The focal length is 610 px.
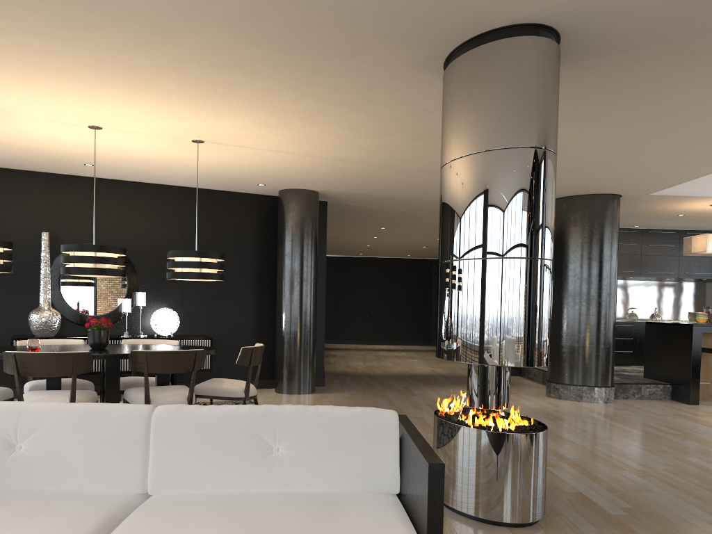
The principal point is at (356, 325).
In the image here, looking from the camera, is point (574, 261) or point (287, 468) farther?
point (574, 261)

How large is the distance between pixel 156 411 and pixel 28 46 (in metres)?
2.73

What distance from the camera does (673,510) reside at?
12.3ft

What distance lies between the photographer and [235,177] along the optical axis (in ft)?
24.6

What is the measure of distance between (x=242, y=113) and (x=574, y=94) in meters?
2.54

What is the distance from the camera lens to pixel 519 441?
3349mm

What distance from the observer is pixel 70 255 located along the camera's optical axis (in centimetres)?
522

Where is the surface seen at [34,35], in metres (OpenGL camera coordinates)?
(-1.87, 1.69, -3.58)

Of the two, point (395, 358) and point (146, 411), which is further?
point (395, 358)

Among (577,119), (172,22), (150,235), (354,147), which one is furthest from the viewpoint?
(150,235)

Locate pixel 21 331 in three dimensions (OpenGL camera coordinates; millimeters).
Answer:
(-4018, -66, -7366)

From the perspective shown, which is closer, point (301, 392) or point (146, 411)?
point (146, 411)

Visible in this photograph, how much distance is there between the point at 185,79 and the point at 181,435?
2.88 meters

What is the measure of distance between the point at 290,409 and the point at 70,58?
2962mm

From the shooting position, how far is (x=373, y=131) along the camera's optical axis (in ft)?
17.7

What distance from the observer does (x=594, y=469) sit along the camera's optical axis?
468cm

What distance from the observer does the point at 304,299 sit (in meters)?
8.20

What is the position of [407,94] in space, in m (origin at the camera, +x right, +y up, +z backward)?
(0.37, 1.67, -4.42)

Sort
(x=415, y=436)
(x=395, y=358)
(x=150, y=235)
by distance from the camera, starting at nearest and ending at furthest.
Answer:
1. (x=415, y=436)
2. (x=150, y=235)
3. (x=395, y=358)

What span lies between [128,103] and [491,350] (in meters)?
3.41

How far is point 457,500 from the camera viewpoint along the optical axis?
356 cm

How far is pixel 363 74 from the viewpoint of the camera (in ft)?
13.3

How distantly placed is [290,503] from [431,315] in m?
17.4
